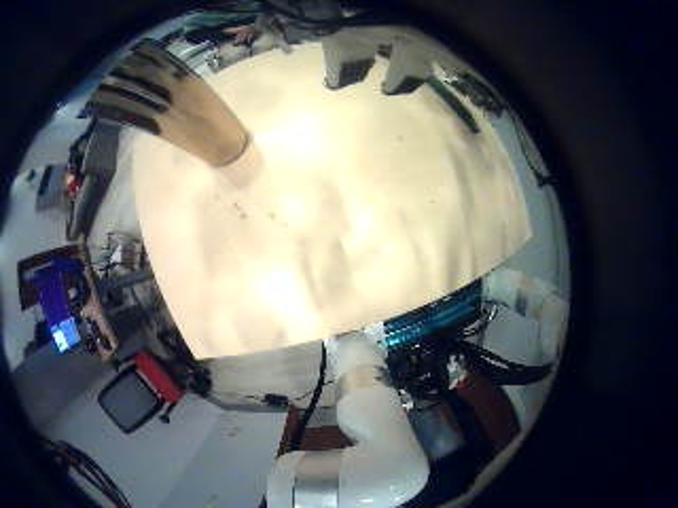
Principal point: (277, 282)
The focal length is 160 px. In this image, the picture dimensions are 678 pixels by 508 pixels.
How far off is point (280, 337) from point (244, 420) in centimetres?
169.8

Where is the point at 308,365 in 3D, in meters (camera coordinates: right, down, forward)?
(0.224, 0.661, 1.154)

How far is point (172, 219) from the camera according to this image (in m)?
0.312

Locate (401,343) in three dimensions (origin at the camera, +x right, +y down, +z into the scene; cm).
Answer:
(29.9, 15.3, 31.3)

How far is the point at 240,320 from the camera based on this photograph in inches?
13.06

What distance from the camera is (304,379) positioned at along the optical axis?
1.203m

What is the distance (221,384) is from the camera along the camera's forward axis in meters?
1.435

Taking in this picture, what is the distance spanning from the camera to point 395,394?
0.512 feet

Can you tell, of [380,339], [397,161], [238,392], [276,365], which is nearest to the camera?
[397,161]

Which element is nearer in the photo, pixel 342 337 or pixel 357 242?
pixel 357 242

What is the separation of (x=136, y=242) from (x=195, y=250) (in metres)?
1.557

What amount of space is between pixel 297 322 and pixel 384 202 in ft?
0.887

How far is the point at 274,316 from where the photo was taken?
12.26 inches

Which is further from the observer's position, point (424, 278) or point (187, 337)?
point (187, 337)

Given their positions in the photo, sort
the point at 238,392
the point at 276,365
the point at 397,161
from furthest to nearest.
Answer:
the point at 238,392 → the point at 276,365 → the point at 397,161

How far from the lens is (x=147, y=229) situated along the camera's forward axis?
33.8 centimetres

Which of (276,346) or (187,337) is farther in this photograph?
(187,337)

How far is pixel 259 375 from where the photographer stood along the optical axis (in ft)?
4.221

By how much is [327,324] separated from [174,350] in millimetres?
1726

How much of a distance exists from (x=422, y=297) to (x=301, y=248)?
9.87 inches

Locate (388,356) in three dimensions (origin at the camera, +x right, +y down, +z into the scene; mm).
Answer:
(273, 189, 326)

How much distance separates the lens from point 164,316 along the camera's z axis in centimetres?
140.7

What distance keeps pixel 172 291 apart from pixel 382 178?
20.27 inches
